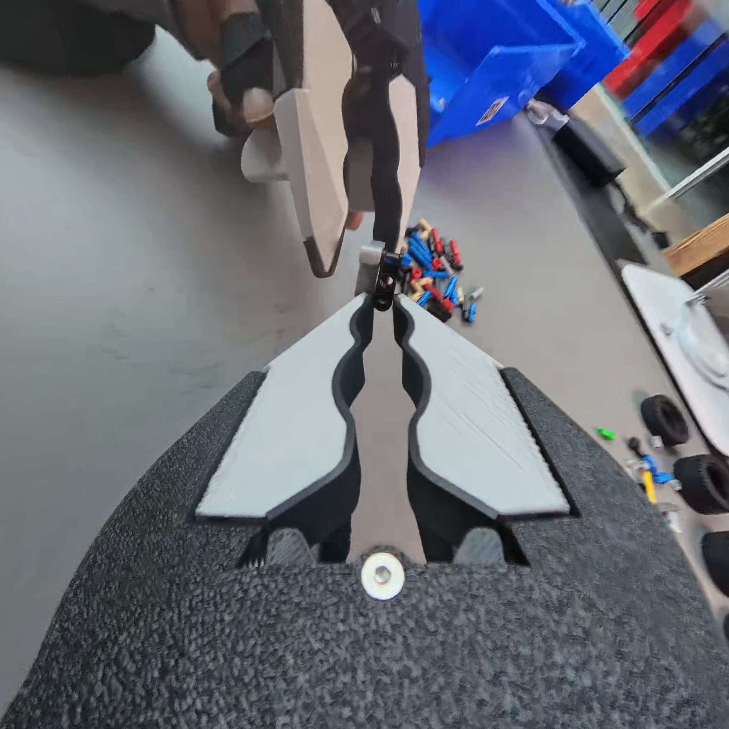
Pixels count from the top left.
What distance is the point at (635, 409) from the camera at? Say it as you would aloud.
three hundred fourteen millimetres
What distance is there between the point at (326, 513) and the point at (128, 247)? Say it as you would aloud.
one hundred seventy-nine millimetres
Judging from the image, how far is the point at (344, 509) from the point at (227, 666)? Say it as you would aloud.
thirty-two millimetres
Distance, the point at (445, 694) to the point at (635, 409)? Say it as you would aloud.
three hundred fifty-one millimetres
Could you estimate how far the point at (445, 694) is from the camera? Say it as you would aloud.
forty-four millimetres
